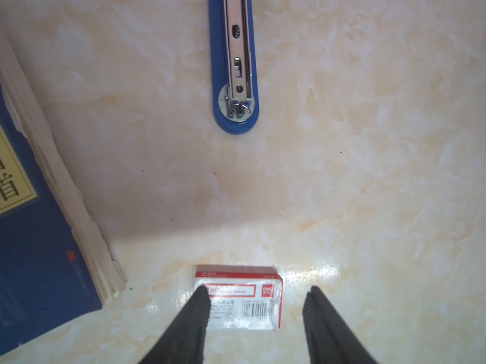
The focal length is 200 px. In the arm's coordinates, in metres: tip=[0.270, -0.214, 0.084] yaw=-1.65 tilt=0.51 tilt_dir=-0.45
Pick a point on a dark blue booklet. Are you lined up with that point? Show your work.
Dark blue booklet: at (20, 245)
Going straight down, the gripper lands at: (236, 248)
Gap right in the image ≈ -0.139 m
Gap up in the image ≈ 0.014 m
Image right, in the arm's axes = (cos(yaw), sin(yaw)) = (cos(-1.65), sin(-1.65)) = (-0.079, -0.997)
Image up, in the arm's axes = (-sin(yaw), cos(yaw)) = (0.997, -0.079)
Move = gap right × image right + gap up × image up = -0.139 × (-0.079, -0.997) + 0.014 × (0.997, -0.079) = (0.025, 0.137) m
New position = tip + move = (0.270, -0.214) + (0.025, 0.137) = (0.295, -0.077) m
Length of the move = √(0.025² + 0.137²) = 0.139 m
Lined up (within 0.02 m)? 0.139 ≥ 0.02, so no
